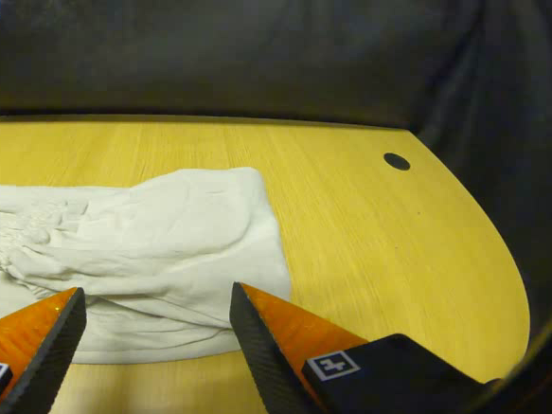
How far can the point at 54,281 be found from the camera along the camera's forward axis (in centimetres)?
19.4

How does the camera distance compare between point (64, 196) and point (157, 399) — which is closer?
point (157, 399)

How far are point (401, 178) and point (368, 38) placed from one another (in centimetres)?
27.8

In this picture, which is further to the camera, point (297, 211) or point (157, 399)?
point (297, 211)

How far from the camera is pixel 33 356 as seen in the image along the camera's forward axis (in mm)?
68

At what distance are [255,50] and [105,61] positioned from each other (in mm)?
238

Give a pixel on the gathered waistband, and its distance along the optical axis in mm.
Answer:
(29, 235), 210 mm

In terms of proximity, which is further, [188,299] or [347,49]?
[347,49]

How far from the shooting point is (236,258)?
27.2cm

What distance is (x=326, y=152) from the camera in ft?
1.722

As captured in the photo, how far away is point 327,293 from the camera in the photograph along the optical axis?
301mm

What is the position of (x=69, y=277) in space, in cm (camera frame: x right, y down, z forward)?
(-15.7, 7.1, 19.9)

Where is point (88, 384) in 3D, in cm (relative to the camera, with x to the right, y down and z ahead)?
(-11.7, 16.1, 16.4)

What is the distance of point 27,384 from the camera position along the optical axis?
5.4 centimetres

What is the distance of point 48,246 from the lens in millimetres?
205

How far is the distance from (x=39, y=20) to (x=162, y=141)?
0.306 metres

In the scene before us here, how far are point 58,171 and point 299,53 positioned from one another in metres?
0.429

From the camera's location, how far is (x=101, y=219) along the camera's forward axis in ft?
0.876
